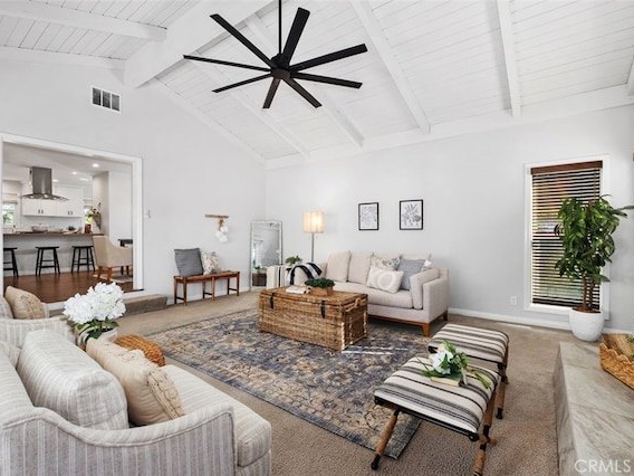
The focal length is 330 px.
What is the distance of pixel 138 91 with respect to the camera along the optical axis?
17.1 ft

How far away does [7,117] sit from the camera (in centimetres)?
404

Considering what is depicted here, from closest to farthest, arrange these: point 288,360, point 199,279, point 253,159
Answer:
point 288,360 → point 199,279 → point 253,159

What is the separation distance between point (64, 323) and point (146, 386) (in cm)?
141

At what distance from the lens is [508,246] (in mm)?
4463

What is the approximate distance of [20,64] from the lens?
4111mm

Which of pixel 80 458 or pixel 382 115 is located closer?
pixel 80 458

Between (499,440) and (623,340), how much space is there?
1.14m

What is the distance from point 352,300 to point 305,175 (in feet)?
12.1

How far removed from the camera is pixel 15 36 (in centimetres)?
383

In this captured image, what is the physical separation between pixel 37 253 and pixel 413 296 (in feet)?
27.6

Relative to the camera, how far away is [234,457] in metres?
1.16

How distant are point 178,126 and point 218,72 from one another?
1.40m

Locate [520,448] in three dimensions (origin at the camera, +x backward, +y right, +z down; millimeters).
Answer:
(-1857, 1154, 1191)

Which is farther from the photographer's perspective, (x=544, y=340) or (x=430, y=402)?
(x=544, y=340)

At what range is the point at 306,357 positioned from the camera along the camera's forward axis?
3166mm

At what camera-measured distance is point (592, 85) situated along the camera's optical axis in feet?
12.6

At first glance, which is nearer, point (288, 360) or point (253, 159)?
point (288, 360)

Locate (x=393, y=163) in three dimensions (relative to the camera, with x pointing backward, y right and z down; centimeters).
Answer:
(-546, 127, -124)

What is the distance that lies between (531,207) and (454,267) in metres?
1.28

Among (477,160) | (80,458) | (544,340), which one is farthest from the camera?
(477,160)

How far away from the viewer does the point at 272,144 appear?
21.8 ft

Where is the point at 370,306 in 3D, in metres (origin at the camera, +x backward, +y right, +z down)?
(-4.27, 0.69, 0.89)
